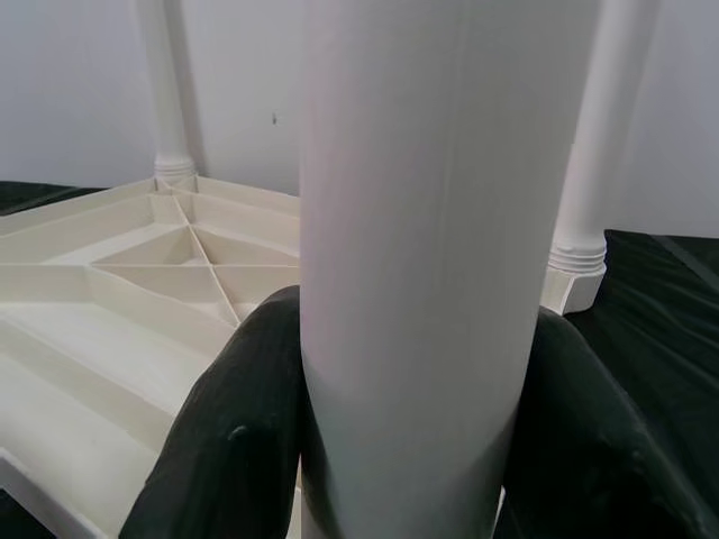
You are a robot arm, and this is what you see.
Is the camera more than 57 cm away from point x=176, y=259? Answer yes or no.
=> No.
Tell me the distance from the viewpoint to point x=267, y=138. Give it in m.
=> 0.612 m.
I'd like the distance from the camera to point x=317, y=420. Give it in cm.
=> 6.3 cm.
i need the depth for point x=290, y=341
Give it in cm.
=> 6.6 cm.
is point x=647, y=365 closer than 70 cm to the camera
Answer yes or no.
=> Yes.
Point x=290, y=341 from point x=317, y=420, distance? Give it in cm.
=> 1.2 cm.
